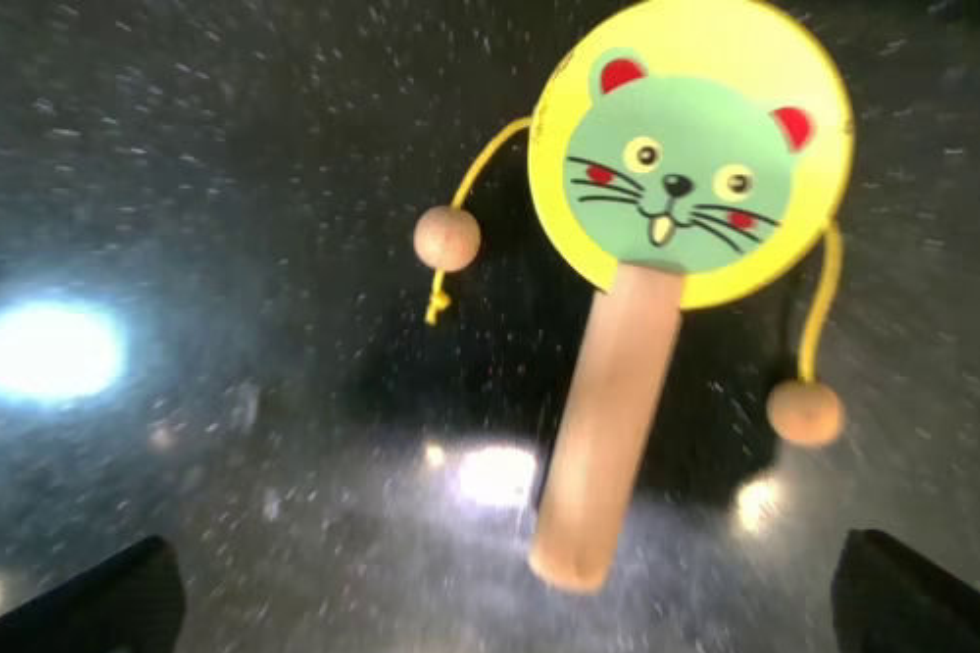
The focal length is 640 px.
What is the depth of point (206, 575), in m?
0.150
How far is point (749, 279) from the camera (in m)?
0.104
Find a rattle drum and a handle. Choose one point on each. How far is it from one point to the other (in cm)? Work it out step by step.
Rattle drum: pixel (637, 275), depth ≈ 10.4 cm
Handle: pixel (604, 442), depth ≈ 10.9 cm
Difference across the image ≈ 2.8 cm
Depth difference = 10.9 - 10.4 = 0.5 cm
Distance = √(difference across the image² + depth difference²) = √(2.8² + 0.5²) = 2.8 cm
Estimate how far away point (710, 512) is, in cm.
12.7
